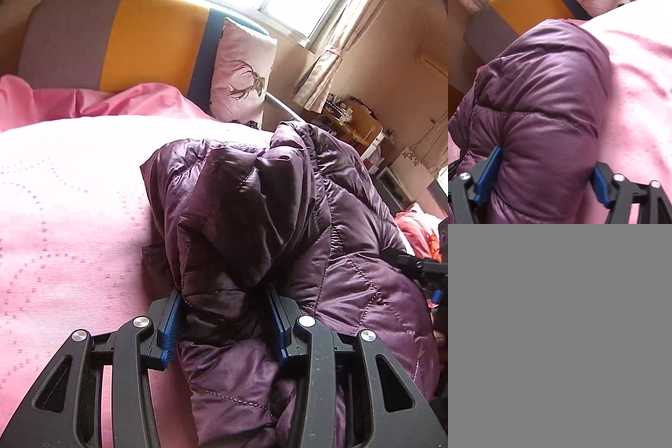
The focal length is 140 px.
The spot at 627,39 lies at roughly 18 cm from the camera.
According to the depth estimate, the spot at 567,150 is 9 cm from the camera.
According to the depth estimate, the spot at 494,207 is 8 cm from the camera.
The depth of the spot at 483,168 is 8 cm.
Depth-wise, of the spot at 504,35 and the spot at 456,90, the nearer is the spot at 504,35.
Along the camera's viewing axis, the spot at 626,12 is 21 cm out.
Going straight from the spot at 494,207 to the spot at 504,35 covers 100 cm.
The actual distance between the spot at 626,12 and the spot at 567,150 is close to 31 cm.
